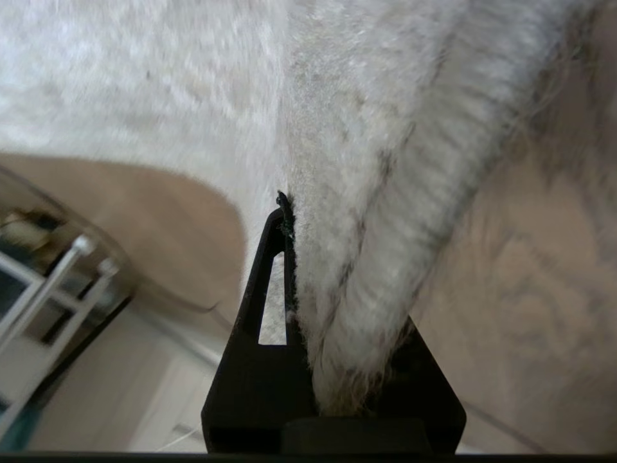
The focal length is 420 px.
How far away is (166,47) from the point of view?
284 millimetres

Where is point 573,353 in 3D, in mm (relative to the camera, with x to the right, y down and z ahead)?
(249, 115, 408)

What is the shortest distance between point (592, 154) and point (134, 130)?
382 millimetres

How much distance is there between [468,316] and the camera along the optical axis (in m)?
0.428

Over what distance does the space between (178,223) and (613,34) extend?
55.7cm

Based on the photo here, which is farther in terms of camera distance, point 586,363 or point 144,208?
point 144,208

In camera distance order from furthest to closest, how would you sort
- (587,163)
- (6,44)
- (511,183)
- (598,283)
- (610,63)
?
(6,44) → (598,283) → (511,183) → (587,163) → (610,63)

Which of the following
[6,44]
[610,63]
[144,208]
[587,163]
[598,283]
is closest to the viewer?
[610,63]

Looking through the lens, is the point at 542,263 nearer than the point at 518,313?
Yes

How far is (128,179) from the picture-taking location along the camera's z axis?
0.596 meters

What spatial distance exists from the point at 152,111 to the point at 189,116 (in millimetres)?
47

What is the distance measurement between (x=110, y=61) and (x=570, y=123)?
32.3 cm

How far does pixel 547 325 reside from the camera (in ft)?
1.270

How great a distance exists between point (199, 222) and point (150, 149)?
0.169 metres

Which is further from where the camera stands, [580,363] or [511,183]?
[580,363]

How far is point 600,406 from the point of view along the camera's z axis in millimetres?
466

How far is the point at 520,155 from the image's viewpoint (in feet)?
0.805

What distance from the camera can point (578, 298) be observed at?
33.8cm

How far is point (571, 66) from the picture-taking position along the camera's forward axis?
19.5 centimetres

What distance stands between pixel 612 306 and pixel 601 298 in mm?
13

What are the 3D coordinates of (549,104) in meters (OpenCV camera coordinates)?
(0.118, -0.062, 0.213)

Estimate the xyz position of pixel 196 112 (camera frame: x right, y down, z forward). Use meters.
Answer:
(-0.092, -0.097, 0.334)

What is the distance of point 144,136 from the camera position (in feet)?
1.361
